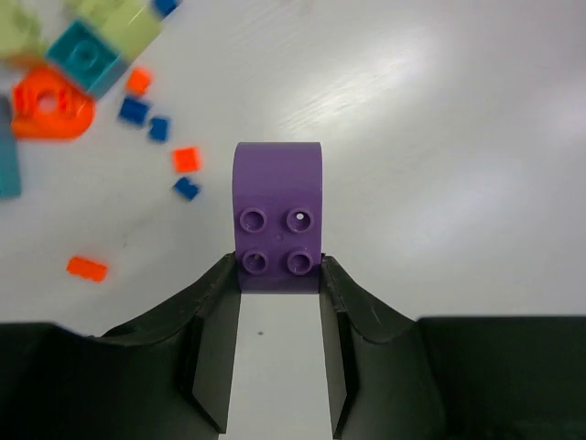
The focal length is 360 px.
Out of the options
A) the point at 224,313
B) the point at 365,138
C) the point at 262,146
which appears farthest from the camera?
the point at 365,138

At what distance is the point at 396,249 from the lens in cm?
28.0

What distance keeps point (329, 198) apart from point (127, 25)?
0.553 feet

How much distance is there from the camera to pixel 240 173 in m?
0.13

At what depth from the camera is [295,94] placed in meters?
0.25

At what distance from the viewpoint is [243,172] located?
12.6cm

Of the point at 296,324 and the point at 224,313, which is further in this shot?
the point at 296,324

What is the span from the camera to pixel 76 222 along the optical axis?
0.786 feet

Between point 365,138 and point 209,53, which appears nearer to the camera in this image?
point 209,53

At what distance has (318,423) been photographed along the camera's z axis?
0.29 m

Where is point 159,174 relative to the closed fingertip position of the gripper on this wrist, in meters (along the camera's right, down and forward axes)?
(-0.086, -0.050, 0.094)

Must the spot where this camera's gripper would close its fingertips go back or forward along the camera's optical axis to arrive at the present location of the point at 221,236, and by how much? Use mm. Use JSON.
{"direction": "forward", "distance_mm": 107}

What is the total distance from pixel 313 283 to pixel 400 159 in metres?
0.17

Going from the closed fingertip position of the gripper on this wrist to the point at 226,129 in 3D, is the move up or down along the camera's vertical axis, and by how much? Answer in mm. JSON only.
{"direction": "up", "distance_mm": 81}

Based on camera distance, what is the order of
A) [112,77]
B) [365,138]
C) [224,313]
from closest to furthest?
1. [224,313]
2. [112,77]
3. [365,138]

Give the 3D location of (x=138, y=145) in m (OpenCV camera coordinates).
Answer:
(-0.105, -0.050, 0.238)

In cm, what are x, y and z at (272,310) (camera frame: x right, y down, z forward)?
(-1.8, 6.8, 27.1)

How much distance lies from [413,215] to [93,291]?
0.24 metres

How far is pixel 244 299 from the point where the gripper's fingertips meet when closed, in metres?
0.13

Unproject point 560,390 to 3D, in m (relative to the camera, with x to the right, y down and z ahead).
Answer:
(0.022, 0.014, 0.030)

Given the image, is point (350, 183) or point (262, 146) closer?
point (262, 146)

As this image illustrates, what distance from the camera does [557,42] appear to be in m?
0.28

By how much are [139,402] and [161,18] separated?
0.24 meters

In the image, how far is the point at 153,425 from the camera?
64 mm

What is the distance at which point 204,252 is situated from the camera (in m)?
0.26

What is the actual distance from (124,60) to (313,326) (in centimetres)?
22.5

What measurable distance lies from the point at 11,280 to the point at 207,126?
167mm
